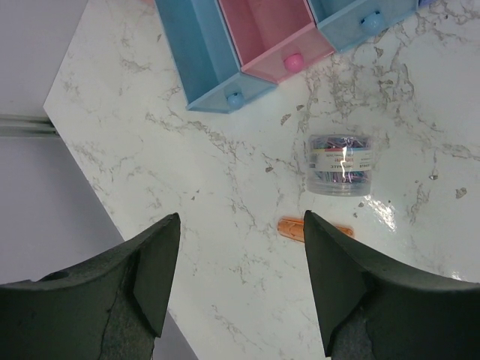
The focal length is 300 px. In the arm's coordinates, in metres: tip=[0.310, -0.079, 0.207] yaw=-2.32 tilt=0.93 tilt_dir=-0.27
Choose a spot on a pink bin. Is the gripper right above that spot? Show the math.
Pink bin: pixel (286, 24)
Spot straight below the gripper: (323, 189)
Offset right in the picture: about -0.056 m
Offset up in the picture: about 0.172 m
Picture right, in the arm's axes = (cos(yaw), sin(yaw)) = (cos(-2.32), sin(-2.32)) = (-0.681, -0.732)
Picture up, in the arm's axes = (-sin(yaw), cos(yaw)) = (0.732, -0.681)
Move = offset right * picture right + offset up * picture up = -0.056 * (-0.681, -0.732) + 0.172 * (0.732, -0.681) = (0.164, -0.076) m
Target = tip + move = (0.310, -0.079) + (0.164, -0.076) = (0.474, -0.155) m
Length of the move = sqrt(0.164^2 + (-0.076)^2) = 0.181 m
Lined up (within 0.02 m)? 0.181 >= 0.02, so no
